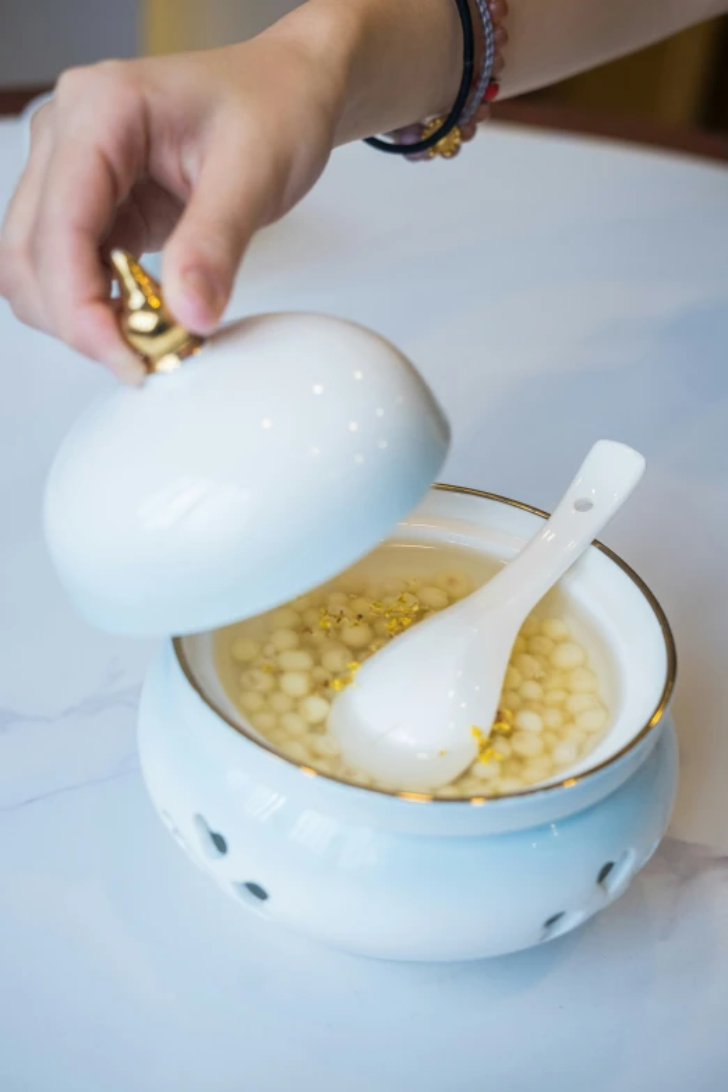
Query: How far does the white ceramic lid extend at its longest?
Result: 10.1 centimeters
Query: Looking at the picture, what's the actual width of the white ceramic bowl @ [407, 836]?
Result: 13.3 centimeters
Query: Estimate the distance from the camera to the white ceramic bowl @ [407, 836].
Result: 47.6 centimeters
